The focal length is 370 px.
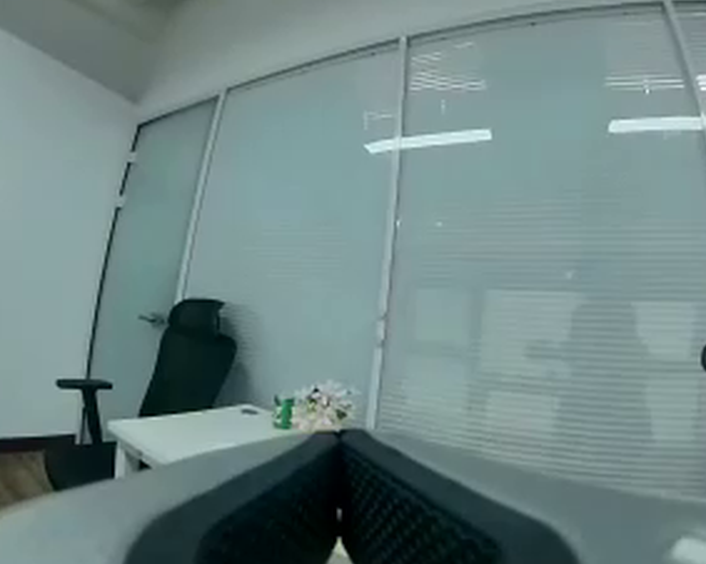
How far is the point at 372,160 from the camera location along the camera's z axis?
4.821ft

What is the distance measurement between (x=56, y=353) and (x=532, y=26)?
313.7 centimetres

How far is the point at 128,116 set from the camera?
234.8cm

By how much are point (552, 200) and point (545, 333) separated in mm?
432

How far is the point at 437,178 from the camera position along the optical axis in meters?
1.338

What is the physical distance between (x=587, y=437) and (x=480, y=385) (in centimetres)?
36.8

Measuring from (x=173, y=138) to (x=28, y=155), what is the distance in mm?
927

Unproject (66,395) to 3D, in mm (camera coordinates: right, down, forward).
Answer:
(-1896, 791, 2102)

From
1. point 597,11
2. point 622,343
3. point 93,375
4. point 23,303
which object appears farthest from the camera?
point 93,375

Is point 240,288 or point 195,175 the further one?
point 195,175

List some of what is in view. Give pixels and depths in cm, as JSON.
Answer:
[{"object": "table", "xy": [200, 432], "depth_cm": 104.0}]

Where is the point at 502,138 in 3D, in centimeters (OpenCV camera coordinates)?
(54.1, -50.9, 124.5)

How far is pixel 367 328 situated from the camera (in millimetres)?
1381

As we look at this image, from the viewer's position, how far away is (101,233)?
7.467 ft

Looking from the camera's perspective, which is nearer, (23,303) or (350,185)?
(350,185)

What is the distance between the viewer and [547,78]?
1191 mm

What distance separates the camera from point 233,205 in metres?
1.787

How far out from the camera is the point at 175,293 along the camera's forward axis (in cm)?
187.0
